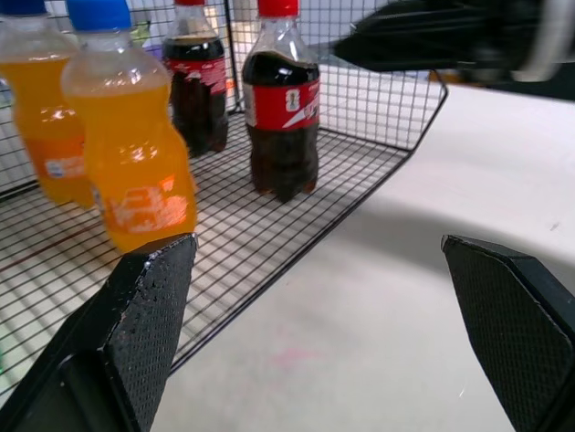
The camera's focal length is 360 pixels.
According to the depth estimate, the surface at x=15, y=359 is 19.1 centimetres from the camera.
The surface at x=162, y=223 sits 22.9 centimetres from the camera.
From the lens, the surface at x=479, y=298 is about 8.5 centimetres away.
